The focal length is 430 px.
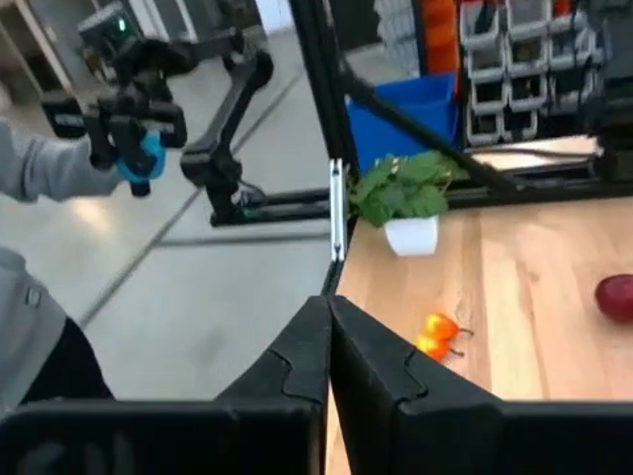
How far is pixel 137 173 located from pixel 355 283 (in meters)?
0.32

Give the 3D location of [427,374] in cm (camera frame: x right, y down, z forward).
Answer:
(1.7, 2.1, 6.6)

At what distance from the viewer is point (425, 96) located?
2422 mm

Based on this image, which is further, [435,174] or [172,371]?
[172,371]

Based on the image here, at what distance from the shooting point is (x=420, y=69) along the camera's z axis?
255.8 cm

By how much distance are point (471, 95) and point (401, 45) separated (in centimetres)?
63.1

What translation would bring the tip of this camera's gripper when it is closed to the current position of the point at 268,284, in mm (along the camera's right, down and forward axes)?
(-230, 199, 1862)

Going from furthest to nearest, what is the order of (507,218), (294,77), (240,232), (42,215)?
1. (294,77)
2. (42,215)
3. (240,232)
4. (507,218)

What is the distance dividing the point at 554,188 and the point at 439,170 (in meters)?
0.20

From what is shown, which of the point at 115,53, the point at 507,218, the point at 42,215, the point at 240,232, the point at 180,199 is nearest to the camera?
the point at 115,53

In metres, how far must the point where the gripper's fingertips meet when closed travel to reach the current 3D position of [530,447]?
0.07

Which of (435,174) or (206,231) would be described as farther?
(206,231)

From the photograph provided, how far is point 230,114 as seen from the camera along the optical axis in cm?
70.5

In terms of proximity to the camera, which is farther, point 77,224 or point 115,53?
point 77,224

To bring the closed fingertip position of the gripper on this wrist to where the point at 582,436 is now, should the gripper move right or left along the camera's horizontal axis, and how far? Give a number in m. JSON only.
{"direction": "right", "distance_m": 0.020}

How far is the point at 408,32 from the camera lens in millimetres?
2466

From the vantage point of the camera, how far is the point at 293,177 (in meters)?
2.79

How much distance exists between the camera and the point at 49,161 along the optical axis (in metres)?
0.54

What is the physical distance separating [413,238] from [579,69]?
1.86 meters

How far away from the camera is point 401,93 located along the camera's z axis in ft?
8.23

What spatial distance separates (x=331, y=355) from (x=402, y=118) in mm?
549

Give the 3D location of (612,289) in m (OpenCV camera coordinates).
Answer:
(0.283, 0.050, 0.428)

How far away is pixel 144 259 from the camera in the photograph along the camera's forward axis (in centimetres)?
242.8

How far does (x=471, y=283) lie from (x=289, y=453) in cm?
53.3

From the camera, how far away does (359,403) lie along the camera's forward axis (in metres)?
0.07

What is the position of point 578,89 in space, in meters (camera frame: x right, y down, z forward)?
(1.165, -0.664, 1.992)

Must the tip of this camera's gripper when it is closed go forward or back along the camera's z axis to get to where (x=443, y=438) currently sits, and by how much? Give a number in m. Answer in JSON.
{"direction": "back", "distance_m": 0.065}
